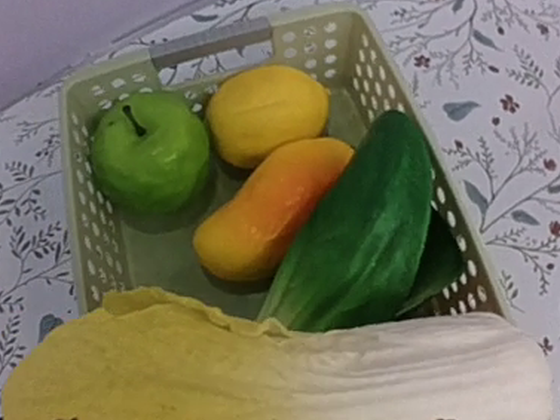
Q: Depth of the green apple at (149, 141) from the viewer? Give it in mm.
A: ~300 millimeters.
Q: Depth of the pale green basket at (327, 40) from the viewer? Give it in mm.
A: ~340 millimeters.
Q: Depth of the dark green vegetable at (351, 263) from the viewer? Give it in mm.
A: ~239 millimeters.
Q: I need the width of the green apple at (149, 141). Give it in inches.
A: ~2.9 inches.
